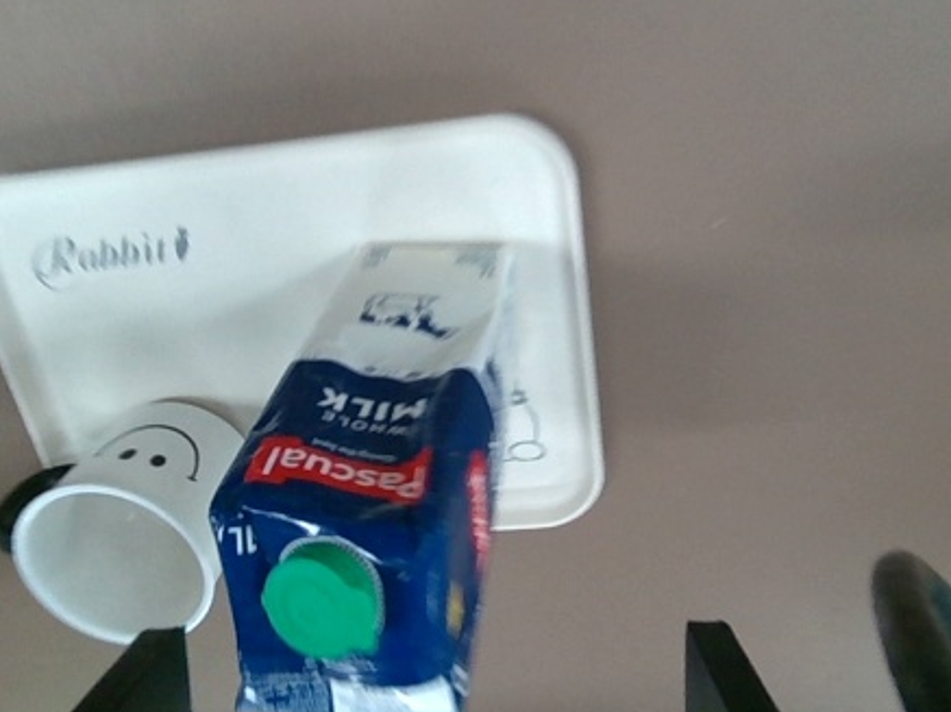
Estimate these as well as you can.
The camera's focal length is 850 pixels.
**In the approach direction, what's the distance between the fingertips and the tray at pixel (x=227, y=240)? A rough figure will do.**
about 26 cm

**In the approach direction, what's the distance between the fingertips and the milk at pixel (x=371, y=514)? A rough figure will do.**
about 7 cm

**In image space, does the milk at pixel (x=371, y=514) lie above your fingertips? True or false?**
true

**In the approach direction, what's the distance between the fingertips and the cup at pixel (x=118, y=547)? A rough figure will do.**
about 27 cm

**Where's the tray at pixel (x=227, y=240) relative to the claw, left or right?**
left

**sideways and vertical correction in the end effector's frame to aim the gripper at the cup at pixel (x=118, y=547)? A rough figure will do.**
18 cm left and 8 cm down

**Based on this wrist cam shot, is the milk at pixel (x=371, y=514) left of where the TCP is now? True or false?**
true

